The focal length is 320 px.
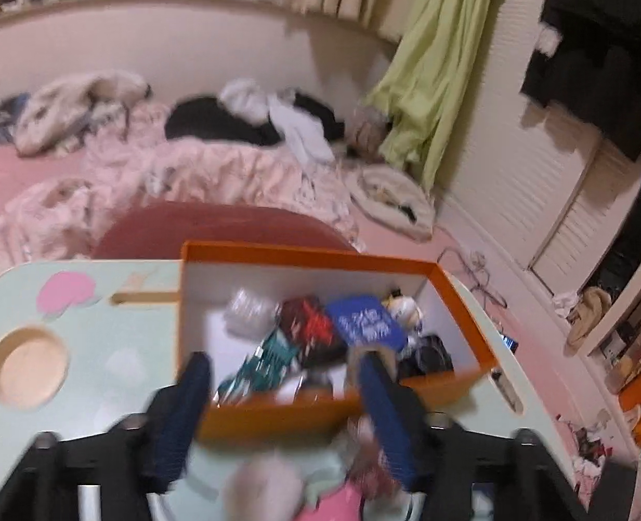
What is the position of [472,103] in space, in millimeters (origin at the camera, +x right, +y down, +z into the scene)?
(542, -543, 932)

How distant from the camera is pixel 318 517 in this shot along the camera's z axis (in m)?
0.140

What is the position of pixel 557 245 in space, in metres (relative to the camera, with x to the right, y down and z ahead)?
(0.670, -0.050, 0.723)

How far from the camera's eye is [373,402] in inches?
3.69

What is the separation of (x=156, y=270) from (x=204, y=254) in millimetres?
67

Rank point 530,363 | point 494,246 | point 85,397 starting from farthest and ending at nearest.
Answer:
point 494,246
point 530,363
point 85,397

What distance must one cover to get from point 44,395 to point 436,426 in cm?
21.8

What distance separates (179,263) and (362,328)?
16.4cm

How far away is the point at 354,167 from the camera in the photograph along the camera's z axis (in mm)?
1112

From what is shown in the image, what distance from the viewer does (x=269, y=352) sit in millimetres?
216

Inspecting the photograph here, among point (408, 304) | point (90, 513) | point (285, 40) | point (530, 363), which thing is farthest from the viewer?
point (285, 40)

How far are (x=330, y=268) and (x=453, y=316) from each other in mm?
118

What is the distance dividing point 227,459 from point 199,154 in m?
0.482

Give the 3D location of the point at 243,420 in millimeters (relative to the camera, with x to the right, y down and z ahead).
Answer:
(-39, 83, 149)

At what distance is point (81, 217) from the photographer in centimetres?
40.4

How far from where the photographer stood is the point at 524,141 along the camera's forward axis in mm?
778

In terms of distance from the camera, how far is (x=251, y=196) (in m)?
0.548

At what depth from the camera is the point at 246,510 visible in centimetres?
12.0

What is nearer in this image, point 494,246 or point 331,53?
point 494,246

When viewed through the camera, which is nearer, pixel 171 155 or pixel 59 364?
pixel 59 364

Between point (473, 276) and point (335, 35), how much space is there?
1090mm

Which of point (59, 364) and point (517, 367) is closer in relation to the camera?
point (59, 364)

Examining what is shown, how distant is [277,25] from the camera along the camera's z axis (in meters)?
1.022
